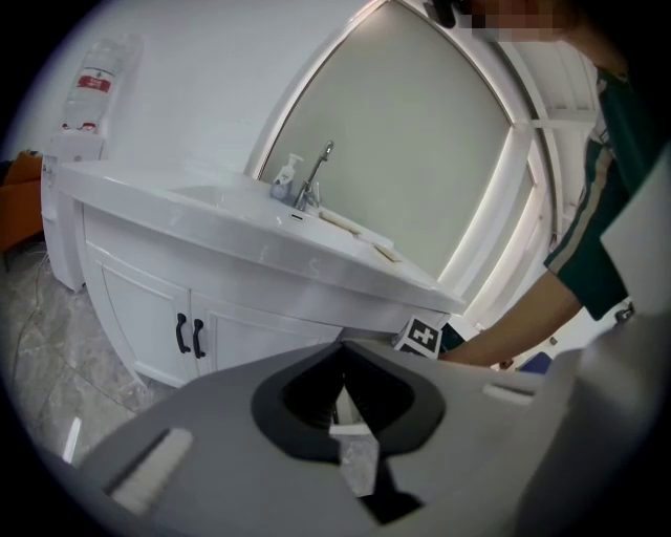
Question: Given the surface at (197, 285) and the surface at (242, 319), return the one closer to the camera.
Answer: Closer: the surface at (197, 285)

Question: What's the depth of the surface at (463, 215) in this frame?
Answer: The camera is 41.5 inches from the surface at (463, 215).

Question: Work out how far the surface at (419, 286) is from the camera's viewpoint.
Answer: Estimated at 11.7 inches.

Question: Depth-wise, which is further back, the surface at (362, 138) or the surface at (290, 239)?
Answer: The surface at (362, 138) is further away.

Question: How far from the camera would you say the surface at (220, 147) is?
Answer: That's 17.1 inches.

Question: Distance of the surface at (419, 286) relative to the surface at (197, 285)?
Answer: 15.5 inches

Question: Estimate the real-world distance between the surface at (290, 239) and the surface at (220, 147).
Answer: ~24.9 inches

